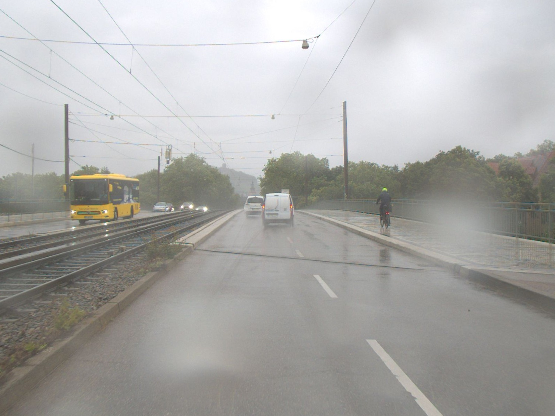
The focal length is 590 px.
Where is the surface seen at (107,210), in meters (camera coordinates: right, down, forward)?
(-11.39, 0.18, 39.68)

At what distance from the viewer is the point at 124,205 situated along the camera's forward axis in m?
43.3

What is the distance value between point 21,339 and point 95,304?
6.83 feet

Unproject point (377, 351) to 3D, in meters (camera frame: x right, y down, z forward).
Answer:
(1.06, 1.45, 6.32)

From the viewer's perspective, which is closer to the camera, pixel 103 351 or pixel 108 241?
pixel 103 351

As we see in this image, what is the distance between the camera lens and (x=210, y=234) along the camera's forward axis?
24.8 m

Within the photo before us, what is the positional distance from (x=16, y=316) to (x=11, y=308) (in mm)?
112

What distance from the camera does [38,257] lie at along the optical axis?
14873mm

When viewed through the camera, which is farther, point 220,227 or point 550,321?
point 220,227

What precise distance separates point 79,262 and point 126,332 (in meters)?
8.36

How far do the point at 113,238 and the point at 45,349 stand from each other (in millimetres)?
17187

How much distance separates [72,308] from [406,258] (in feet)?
36.8

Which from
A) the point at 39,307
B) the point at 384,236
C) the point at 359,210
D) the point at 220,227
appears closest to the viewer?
the point at 39,307

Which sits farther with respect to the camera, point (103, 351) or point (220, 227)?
point (220, 227)

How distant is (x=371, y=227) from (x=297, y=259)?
45.9 feet

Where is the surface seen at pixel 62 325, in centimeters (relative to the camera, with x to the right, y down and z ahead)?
(-232, 120, 638)

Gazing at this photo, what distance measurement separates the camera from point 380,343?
667cm

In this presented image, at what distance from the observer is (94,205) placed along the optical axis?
39657 mm

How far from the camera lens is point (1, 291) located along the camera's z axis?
10.2 m

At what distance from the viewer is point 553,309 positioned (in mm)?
9121

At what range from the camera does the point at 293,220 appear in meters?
31.4

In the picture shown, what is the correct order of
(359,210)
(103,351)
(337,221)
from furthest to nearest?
(359,210), (337,221), (103,351)

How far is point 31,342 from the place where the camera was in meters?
6.15
